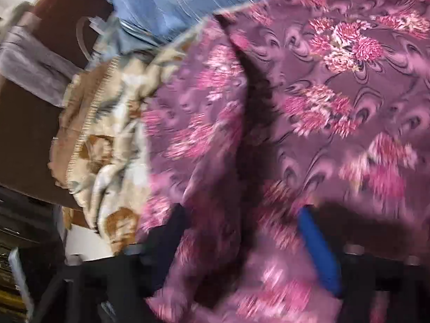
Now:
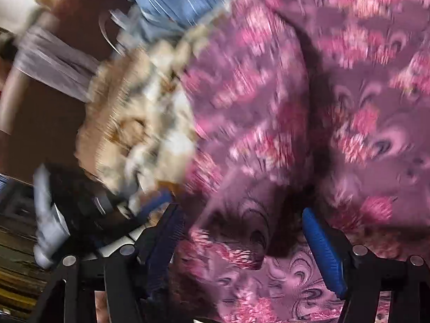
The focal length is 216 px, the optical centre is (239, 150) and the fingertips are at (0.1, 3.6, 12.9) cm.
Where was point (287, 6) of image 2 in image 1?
[254, 44]
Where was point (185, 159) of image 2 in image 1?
[145, 195]
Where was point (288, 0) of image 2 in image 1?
[257, 38]
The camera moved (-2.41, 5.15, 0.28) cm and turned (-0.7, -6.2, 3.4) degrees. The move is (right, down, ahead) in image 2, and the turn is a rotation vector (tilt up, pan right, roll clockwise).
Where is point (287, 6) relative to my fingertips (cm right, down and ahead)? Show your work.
Same point in image 1: (254, 44)
Lens distortion: too large to triangulate
Estimated depth ≈ 20.1 cm
Right of the camera ≈ 5.5 cm
Down from the camera ≈ -16.4 cm
Offset = (right, down, depth) - fingertips = (5.5, -16.4, 20.1) - (0.1, 3.6, 12.9) = (5.4, -20.0, 7.2) cm
If I closed now, would that point be between the fingertips? no
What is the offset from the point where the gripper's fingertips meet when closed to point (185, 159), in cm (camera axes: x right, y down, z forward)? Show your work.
Same point in image 1: (145, 195)
Lens distortion: too large to triangulate
Estimated depth ≈ 29.6 cm
Right of the camera = (x - centre x) × depth / focal length = (185 - 239) × 29.6 / 216 = -7.4 cm
Down from the camera = (y - centre y) × depth / focal length = (159 - 150) × 29.6 / 216 = 1.2 cm
Offset = (right, down, depth) - fingertips = (-7.4, 1.2, 29.6) - (0.1, 3.6, 12.9) = (-7.5, -2.4, 16.7) cm
If I closed now, would that point be between the fingertips? no
